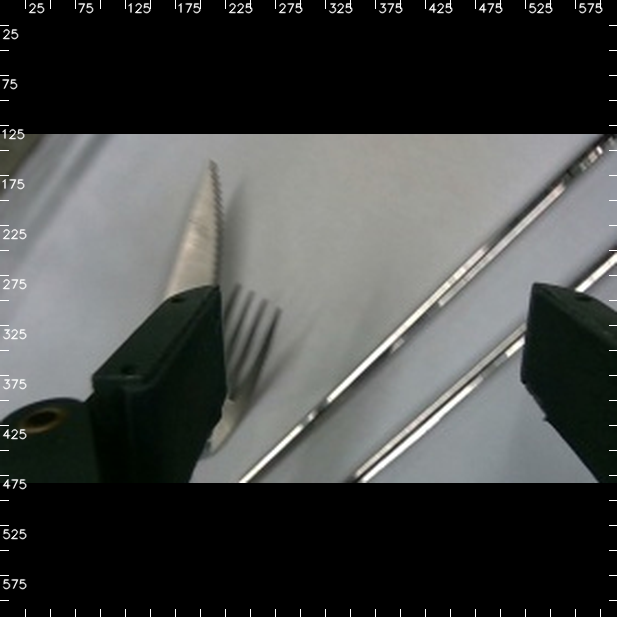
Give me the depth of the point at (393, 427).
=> 0.167 m
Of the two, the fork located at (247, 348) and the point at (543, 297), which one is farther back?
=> The fork located at (247, 348)
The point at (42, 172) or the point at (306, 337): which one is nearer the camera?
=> The point at (306, 337)
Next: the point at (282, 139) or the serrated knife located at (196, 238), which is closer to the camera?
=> The serrated knife located at (196, 238)
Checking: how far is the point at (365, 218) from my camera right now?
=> 0.187 m
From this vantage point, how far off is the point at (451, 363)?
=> 0.170 m
